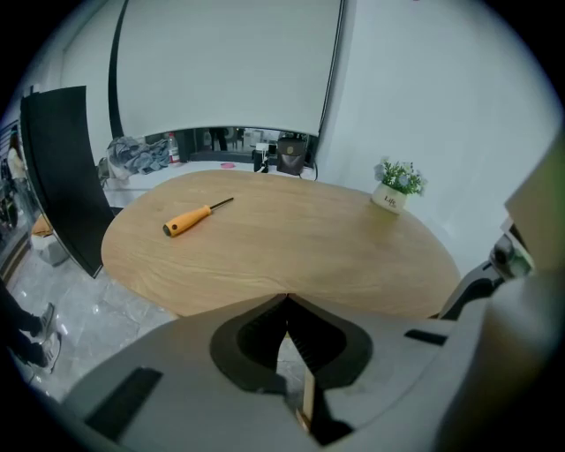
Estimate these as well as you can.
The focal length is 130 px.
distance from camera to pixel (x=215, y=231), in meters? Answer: Maybe 0.218 m.
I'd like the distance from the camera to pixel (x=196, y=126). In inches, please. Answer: 24.2 in or so.
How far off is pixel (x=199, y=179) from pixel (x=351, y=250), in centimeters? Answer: Straight line: 48.5 cm.
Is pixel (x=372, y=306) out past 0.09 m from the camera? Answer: Yep
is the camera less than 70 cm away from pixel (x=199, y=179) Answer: Yep
